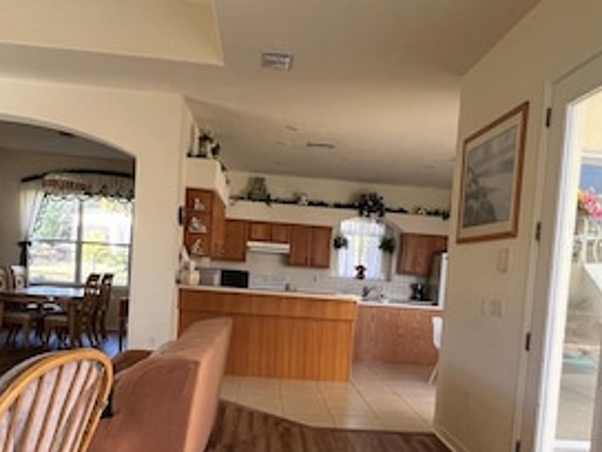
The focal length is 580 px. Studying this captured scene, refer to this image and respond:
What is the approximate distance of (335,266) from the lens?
986 centimetres

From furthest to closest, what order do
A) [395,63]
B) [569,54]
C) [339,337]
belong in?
[339,337], [395,63], [569,54]

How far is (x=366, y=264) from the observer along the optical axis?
9.93 m

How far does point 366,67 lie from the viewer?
15.6 feet

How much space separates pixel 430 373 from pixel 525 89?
494 cm

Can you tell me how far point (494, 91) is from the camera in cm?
410

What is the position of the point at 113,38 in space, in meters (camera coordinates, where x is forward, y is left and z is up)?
(4.88, 1.47, 1.42)

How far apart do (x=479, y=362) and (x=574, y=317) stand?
109cm

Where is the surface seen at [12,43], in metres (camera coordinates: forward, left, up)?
(4.84, 2.25, 1.37)

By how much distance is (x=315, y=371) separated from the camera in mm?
6596

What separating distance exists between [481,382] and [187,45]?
3.44 m

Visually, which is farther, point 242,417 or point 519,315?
point 242,417

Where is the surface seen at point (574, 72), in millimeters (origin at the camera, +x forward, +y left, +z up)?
(3036, -1379, 744)

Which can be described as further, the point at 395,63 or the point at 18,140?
the point at 18,140

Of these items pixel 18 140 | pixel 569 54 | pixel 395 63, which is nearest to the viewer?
pixel 569 54

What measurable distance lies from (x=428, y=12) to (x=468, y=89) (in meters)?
1.09

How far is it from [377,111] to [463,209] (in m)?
1.90

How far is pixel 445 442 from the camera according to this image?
4236 mm

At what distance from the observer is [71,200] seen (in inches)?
403

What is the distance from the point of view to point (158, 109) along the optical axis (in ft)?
19.4

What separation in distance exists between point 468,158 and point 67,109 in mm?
3842

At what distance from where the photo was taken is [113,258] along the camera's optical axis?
33.7ft
